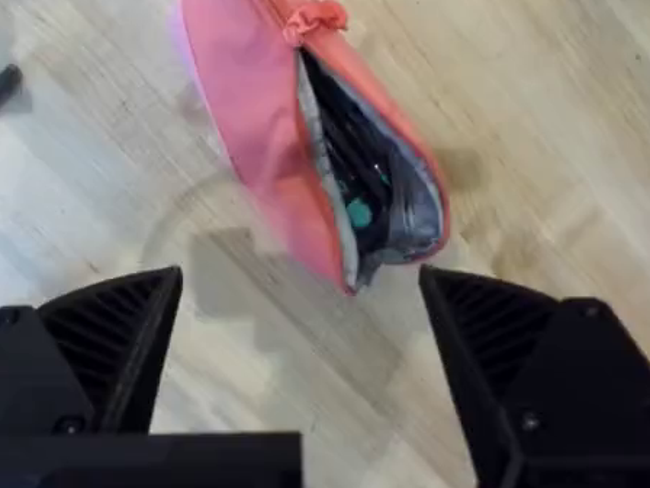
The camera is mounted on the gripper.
Depth-wise, of the bag @ column 258, row 114 and pixel column 640, row 21, the nearer is the bag @ column 258, row 114.
The estimated depth of pixel column 553, row 18 from the camera is 38.0 cm.
Subtracting the depth of pixel column 3, row 54 from that of pixel column 640, row 86 gives 5.6 cm.
Relative to the camera, pixel column 132, row 150 sits at a depth of 36.1 cm.
From the bag @ column 258, row 114 to pixel column 208, row 108 it is 4.4 cm.
The camera is separated from pixel column 266, row 73 by 29.3 cm.
The distance from the camera to pixel column 208, row 108 is 33.2 cm.
